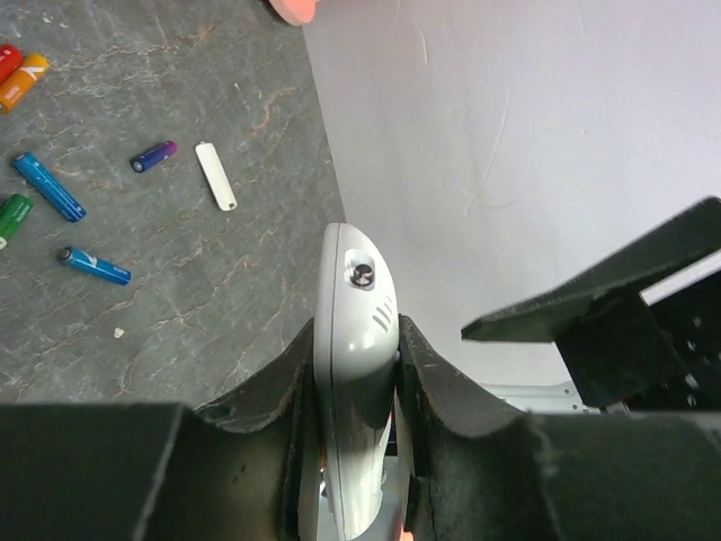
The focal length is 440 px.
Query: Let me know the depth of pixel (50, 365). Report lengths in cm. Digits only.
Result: 23.7
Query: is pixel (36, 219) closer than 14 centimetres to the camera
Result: No
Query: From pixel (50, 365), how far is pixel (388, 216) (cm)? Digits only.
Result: 55.7
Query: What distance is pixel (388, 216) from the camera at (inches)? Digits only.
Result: 28.9
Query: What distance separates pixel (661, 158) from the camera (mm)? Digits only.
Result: 610
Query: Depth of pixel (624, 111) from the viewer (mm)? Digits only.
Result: 603
